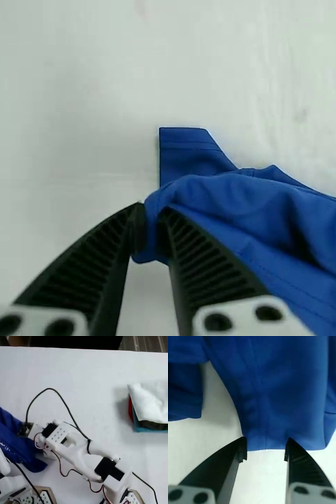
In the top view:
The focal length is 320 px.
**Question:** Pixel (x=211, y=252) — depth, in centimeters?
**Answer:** Approximately 10.0 centimeters.

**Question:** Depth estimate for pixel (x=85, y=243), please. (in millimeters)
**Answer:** Close to 103 millimeters.

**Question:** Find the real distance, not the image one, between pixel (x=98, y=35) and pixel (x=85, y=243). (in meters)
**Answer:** About 0.242 meters.

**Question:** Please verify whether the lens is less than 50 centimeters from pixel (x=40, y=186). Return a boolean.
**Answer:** True

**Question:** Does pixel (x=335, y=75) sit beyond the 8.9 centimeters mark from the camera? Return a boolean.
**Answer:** True

